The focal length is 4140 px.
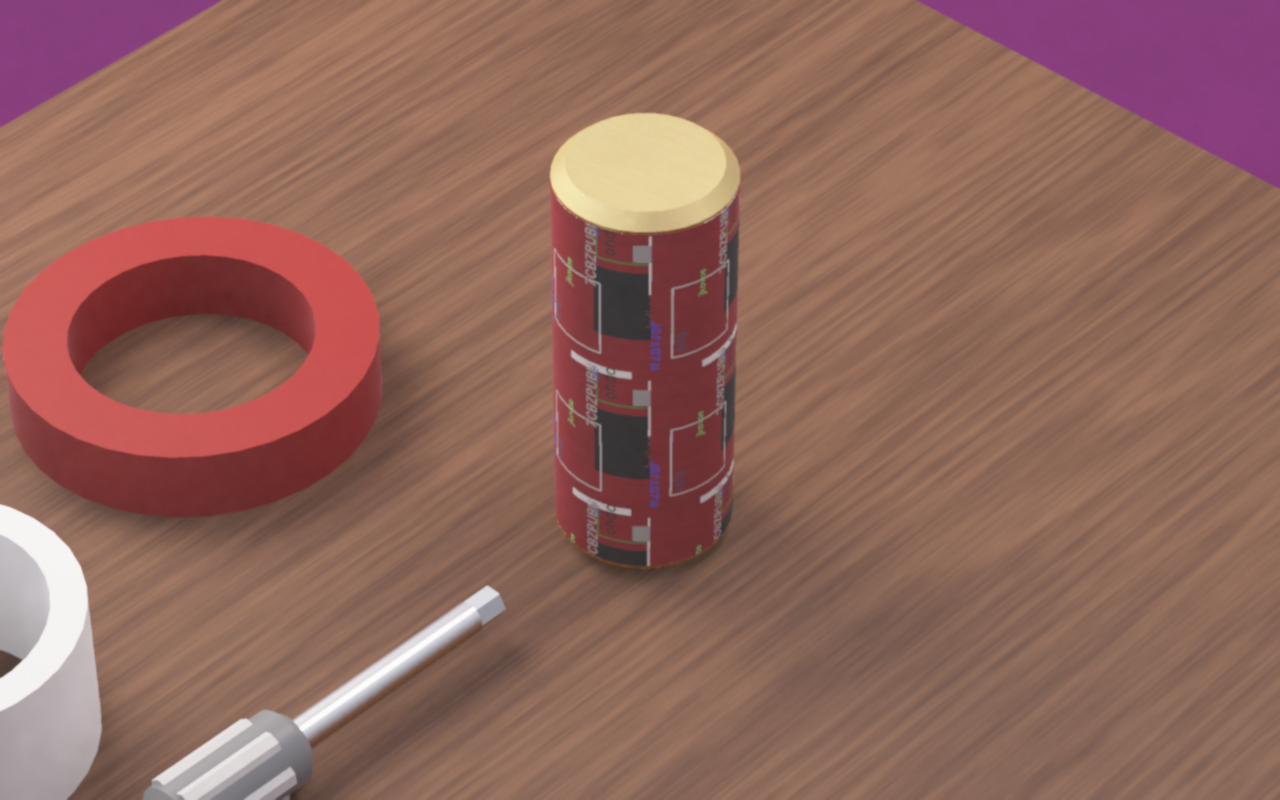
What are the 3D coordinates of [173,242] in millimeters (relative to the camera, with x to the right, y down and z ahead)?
(-146, -49, 1301)

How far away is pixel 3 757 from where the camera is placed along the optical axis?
3.678ft

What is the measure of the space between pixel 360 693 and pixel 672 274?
0.147 metres

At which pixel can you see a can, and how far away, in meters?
[644,338], 1.160 meters

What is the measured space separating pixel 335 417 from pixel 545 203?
0.474ft

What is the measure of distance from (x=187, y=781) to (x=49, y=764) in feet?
0.137

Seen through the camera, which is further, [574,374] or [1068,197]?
[1068,197]

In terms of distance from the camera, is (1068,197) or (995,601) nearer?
(995,601)

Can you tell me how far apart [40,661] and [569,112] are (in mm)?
346

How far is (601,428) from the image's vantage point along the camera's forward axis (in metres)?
1.186

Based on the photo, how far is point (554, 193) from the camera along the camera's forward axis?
3.773ft

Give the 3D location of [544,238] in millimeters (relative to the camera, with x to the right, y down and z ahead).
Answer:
(-31, -52, 1342)

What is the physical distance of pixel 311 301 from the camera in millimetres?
1279

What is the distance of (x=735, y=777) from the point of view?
115.9 cm

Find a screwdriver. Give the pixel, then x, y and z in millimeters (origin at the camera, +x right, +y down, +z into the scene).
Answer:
[286,744], at (-97, 95, 1137)

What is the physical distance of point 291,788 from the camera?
114.1cm

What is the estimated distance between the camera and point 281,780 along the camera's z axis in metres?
1.135

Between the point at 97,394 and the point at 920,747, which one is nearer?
the point at 920,747

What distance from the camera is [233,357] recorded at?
51.03 inches
